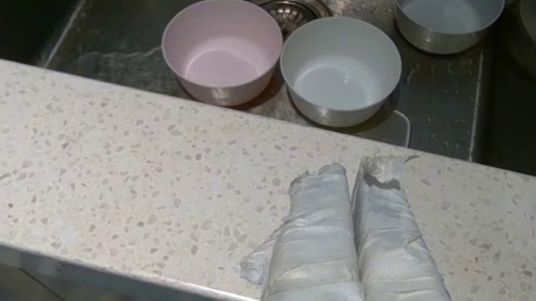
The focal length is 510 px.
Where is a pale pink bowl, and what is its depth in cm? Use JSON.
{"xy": [220, 35], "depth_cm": 56.7}
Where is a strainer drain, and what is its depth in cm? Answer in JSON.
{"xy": [294, 7], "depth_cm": 60.5}
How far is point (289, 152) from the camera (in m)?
0.260
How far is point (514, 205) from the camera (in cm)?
25.2
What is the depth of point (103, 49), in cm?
57.7
